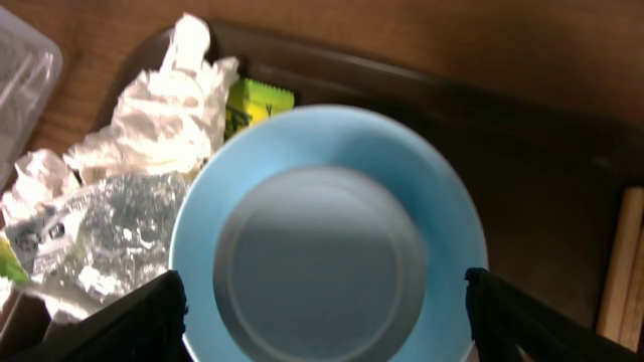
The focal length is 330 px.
fingertips to the brown serving tray near column 546, row 162 under 200 millimetres?
yes

